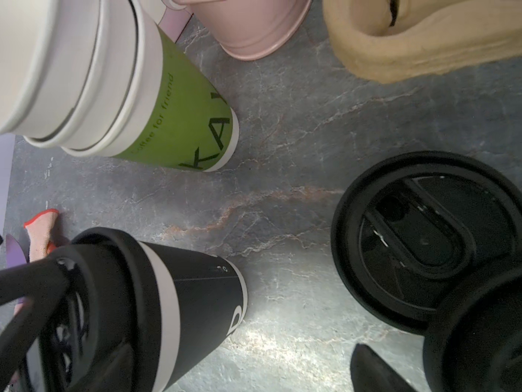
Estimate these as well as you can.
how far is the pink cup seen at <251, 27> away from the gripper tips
Around 196 mm
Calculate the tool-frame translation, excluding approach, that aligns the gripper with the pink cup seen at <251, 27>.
6 mm right; 121 mm up
